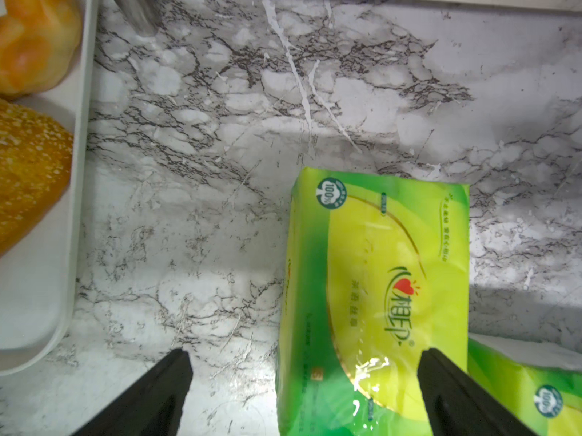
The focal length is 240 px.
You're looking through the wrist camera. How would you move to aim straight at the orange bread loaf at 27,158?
0.152 m to the left, 0.056 m up
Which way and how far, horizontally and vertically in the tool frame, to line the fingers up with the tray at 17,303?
0.180 m to the left, 0.025 m down
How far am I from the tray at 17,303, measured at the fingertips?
~0.189 m
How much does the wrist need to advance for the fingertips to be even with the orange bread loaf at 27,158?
~0.074 m
